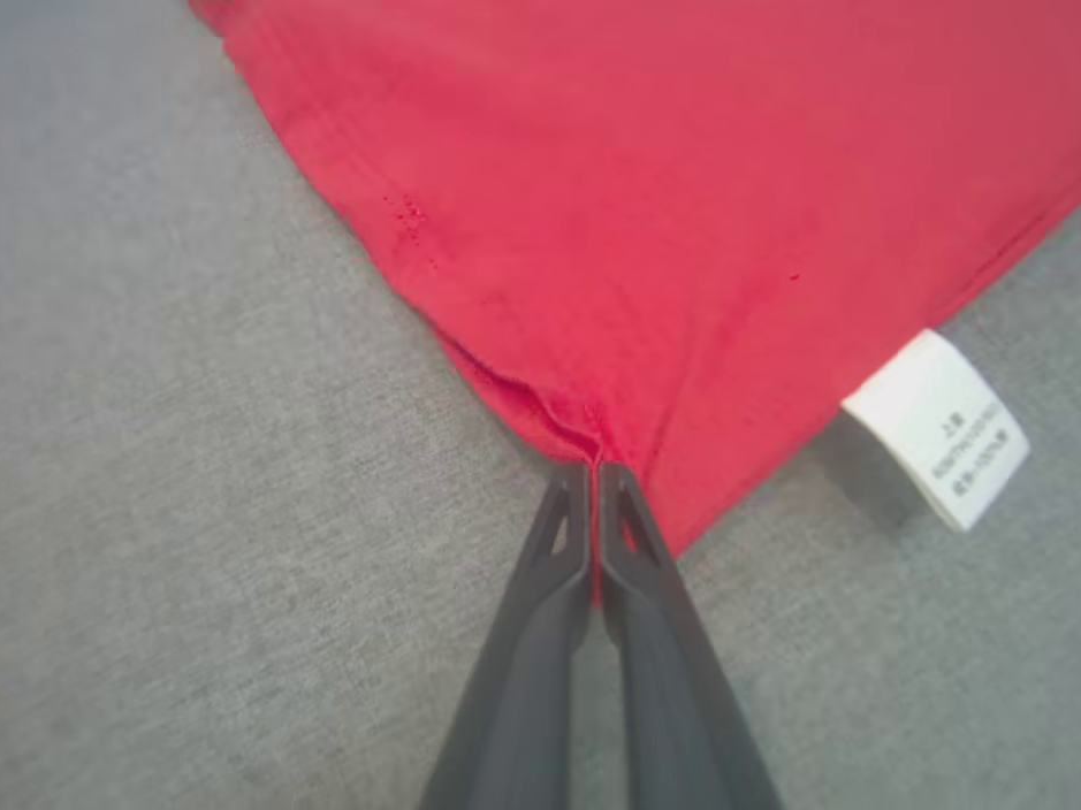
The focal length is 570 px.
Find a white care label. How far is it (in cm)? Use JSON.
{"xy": [937, 428], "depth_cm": 10.0}
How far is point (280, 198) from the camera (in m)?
0.16
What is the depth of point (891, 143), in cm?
14.9
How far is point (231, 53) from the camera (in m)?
0.18
